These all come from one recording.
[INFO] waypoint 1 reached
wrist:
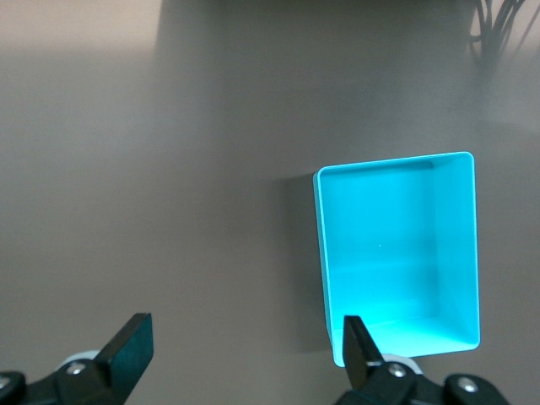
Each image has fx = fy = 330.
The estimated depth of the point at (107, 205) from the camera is 0.569 m.
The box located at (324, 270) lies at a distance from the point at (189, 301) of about 0.251 m.
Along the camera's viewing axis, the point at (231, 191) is 0.574 m out.
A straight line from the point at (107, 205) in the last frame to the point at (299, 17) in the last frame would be 0.463 m long.
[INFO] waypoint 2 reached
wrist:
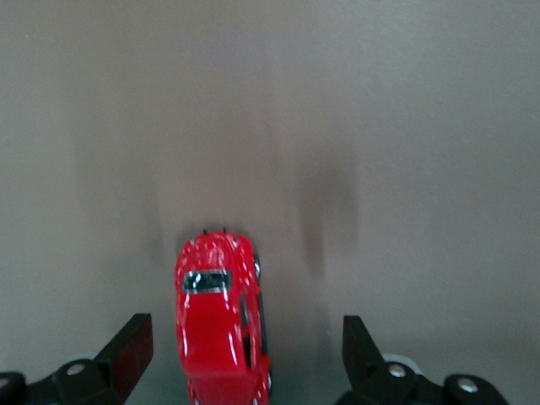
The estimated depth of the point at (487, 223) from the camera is 0.161 m.
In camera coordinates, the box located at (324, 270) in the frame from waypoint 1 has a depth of 0.540 m.
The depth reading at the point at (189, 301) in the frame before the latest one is 0.591 m.
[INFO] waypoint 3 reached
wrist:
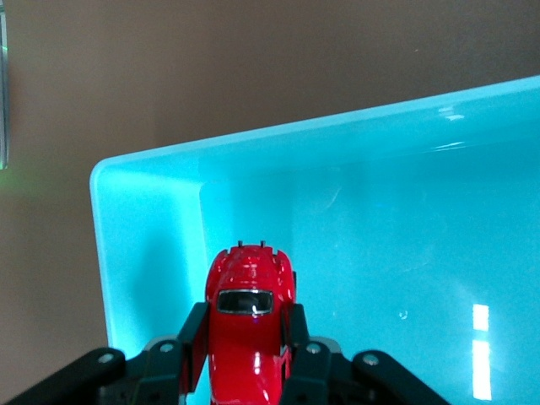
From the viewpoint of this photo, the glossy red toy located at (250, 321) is 0.144 m away.
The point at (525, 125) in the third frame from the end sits 0.580 m from the camera.
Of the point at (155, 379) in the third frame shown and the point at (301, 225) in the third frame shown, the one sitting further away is the point at (301, 225) in the third frame shown.
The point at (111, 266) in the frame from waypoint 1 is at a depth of 0.579 m.
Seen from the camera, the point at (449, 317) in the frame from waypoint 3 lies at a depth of 0.214 m.
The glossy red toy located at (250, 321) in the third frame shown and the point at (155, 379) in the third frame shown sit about 0.056 m from each other.
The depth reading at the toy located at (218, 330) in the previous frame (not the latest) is 0.150 m.
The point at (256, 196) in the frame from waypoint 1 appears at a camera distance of 0.576 m.
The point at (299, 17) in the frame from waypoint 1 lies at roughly 0.548 m from the camera.
